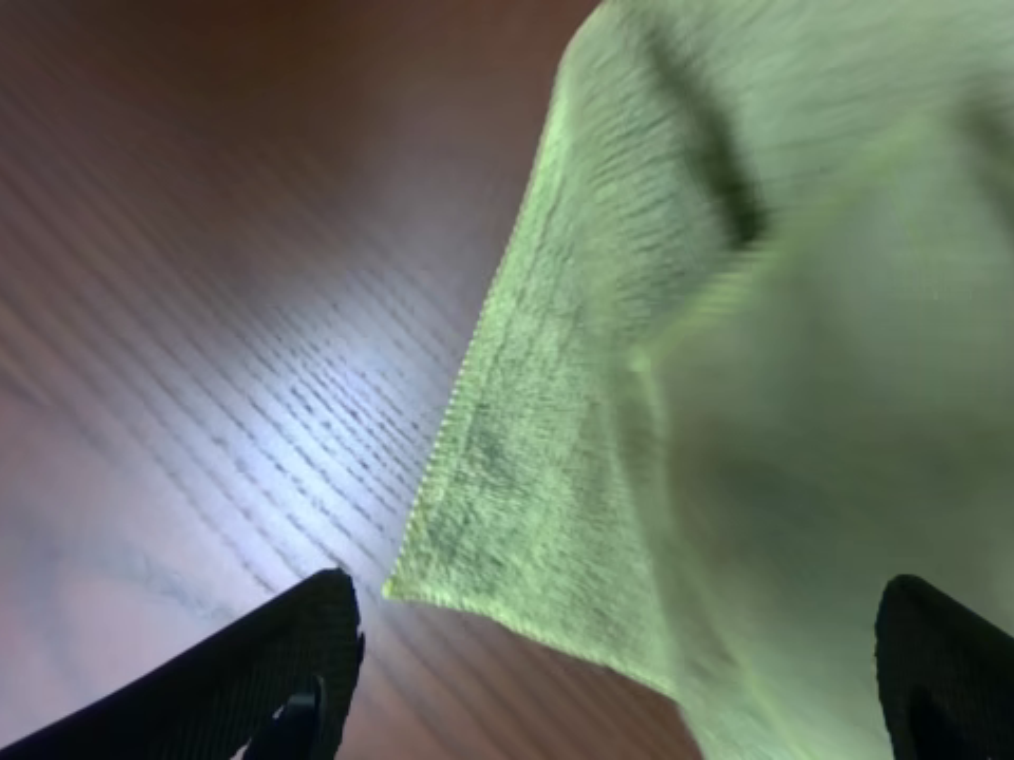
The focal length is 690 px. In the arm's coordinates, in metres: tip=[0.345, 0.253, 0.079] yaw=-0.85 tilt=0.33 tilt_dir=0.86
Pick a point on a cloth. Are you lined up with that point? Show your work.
Cloth: pixel (839, 381)
Where the gripper would land: (627, 476)
Gap right in the picture ~ 0.049 m
Gap up in the picture ~ 0.027 m
Picture right, in the arm's axes = (cos(yaw), sin(yaw)) = (cos(-0.85), sin(-0.85)) = (0.660, -0.751)
Picture up, in the arm's axes = (-sin(yaw), cos(yaw)) = (0.751, 0.660)
Move = gap right * picture right + gap up * picture up = 0.049 * (0.660, -0.751) + 0.027 * (0.751, 0.660) = (0.053, -0.019) m
Goal = tip + move = (0.345, 0.253) + (0.053, -0.019) = (0.398, 0.234) m
Length of the move = sqrt(0.053**2 + (-0.019)**2) = 0.056 m
Lined up (within 0.02 m)? 0.056 >= 0.02, so no
